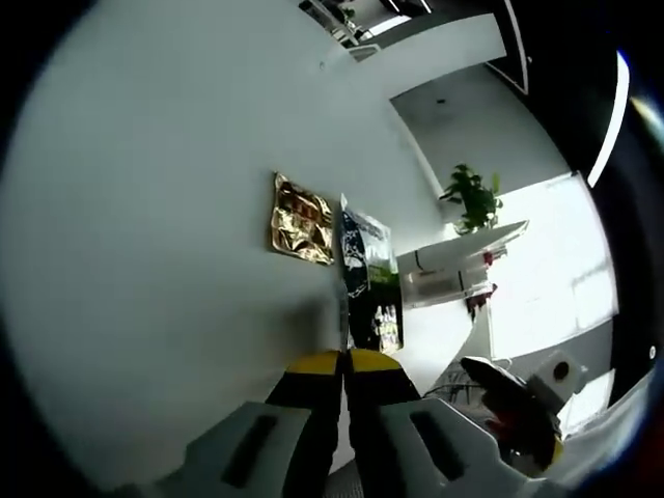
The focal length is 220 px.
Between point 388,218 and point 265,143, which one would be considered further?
point 388,218

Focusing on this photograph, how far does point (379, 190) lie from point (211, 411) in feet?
1.076

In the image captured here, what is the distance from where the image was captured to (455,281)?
242 mm

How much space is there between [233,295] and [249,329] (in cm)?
2.1

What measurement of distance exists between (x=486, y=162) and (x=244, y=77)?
2.888 m

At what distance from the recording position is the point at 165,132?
88 mm

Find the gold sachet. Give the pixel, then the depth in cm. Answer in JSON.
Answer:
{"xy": [301, 219], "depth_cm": 16.5}

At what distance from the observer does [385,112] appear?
66.3 cm

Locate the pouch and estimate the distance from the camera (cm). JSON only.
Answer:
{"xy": [368, 281], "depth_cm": 21.2}

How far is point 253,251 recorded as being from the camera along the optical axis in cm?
12.5

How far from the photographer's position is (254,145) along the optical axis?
0.146 metres

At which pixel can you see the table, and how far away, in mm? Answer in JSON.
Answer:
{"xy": [157, 208], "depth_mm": 81}

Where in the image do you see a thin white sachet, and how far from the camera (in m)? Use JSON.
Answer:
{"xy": [343, 316], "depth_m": 0.170}

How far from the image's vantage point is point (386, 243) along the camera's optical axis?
10.87 inches

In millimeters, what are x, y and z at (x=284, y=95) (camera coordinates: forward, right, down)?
(196, -57, -170)

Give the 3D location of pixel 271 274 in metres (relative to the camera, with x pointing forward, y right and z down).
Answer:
(0.131, -0.040, 0.016)

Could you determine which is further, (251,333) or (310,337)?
(310,337)

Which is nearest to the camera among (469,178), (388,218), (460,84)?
(388,218)

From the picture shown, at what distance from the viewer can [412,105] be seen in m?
2.767

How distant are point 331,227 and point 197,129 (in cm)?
13.6

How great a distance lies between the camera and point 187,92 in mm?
100
